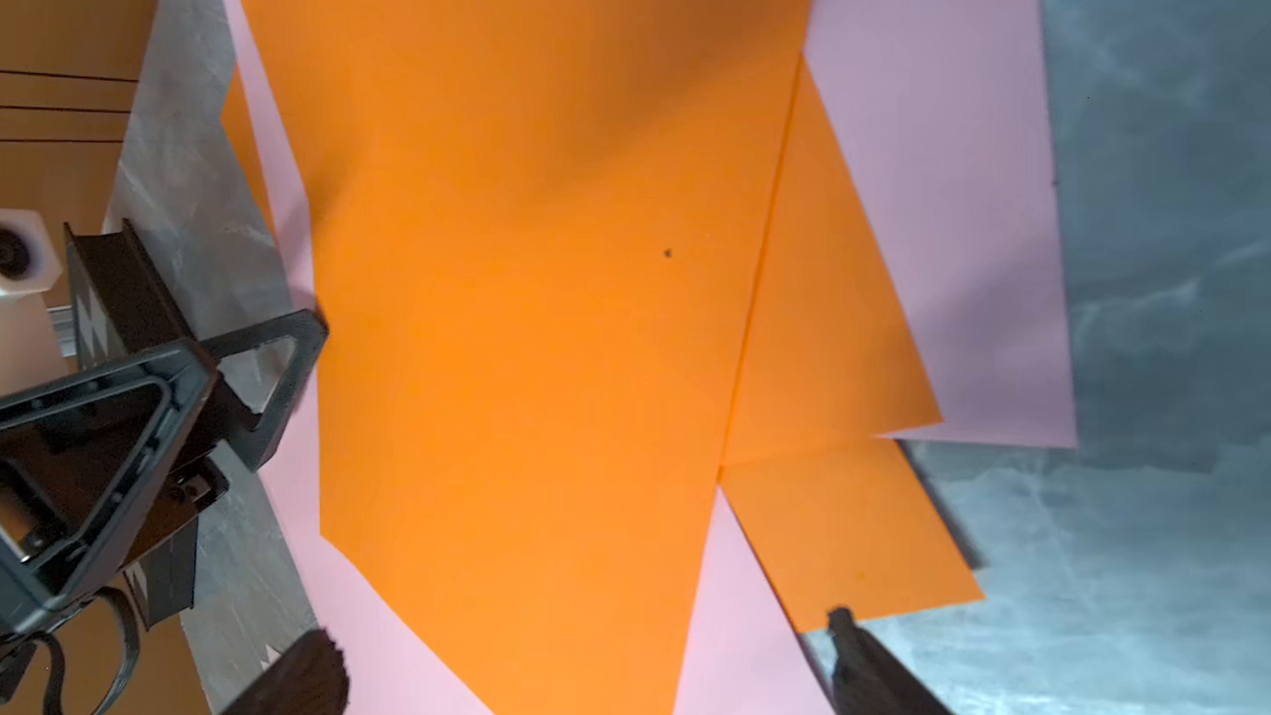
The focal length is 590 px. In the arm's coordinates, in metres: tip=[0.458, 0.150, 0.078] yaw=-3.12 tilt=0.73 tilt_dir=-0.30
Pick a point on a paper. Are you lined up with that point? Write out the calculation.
Paper: at (925, 52)
Where the gripper would land if lowered vertically: (769, 489)
Gap right in the picture ≈ 0.023 m
Gap up in the picture ≈ 0.092 m
Picture right, in the arm's axes = (cos(yaw), sin(yaw)) = (cos(-3.12), sin(-3.12)) = (-1.000, -0.022)
Picture up, in the arm's axes = (-sin(yaw), cos(yaw)) = (0.022, -1.000)
Move = gap right × picture right + gap up × picture up = 0.023 × (-1.000, -0.022) + 0.092 × (0.022, -1.000) = (-0.021, -0.093) m
New position = tip + move = (0.458, 0.150) + (-0.021, -0.093) = (0.437, 0.057) m
Distance to move = √((-0.021)² + (-0.093)²) = 0.095 m
Lined up (within 0.02 m)? 0.095 ≥ 0.02, so no
